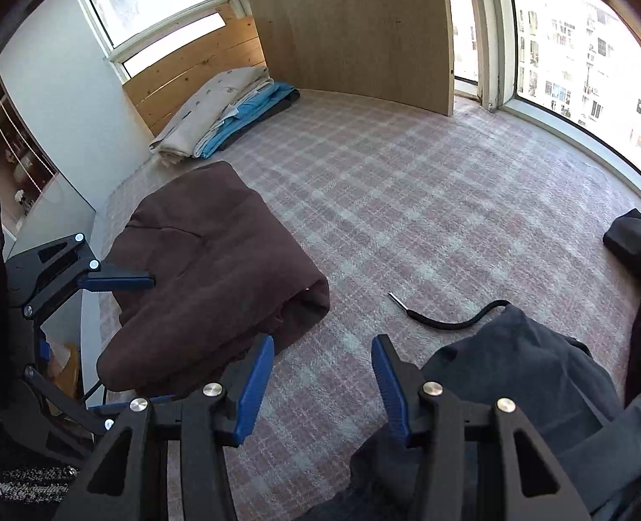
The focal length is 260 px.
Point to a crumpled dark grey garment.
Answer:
(532, 392)

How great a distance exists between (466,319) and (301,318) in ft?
0.40

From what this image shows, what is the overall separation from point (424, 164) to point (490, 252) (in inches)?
5.24

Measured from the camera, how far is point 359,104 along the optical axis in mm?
403

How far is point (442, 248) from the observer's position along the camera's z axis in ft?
0.65

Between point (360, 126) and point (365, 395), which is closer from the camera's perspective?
point (365, 395)

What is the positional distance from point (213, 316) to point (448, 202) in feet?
0.74

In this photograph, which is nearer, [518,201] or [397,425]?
[397,425]

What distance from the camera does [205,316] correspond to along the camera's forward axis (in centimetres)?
17.2

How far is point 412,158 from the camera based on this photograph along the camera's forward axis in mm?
275

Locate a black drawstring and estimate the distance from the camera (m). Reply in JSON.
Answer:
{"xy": [443, 324], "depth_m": 0.162}

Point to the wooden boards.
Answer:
(354,45)

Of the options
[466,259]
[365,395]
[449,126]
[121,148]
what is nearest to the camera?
[365,395]

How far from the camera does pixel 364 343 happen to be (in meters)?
0.17

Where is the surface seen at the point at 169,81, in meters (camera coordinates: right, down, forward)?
(-0.439, -0.527, 0.530)

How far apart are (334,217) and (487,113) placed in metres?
0.33

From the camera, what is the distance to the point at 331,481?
12.2 centimetres

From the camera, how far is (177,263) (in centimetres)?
22.6

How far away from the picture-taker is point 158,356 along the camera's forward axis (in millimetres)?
160

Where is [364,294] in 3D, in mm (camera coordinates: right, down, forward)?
(33, 26, 195)

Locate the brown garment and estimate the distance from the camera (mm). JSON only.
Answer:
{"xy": [210, 277], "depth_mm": 194}
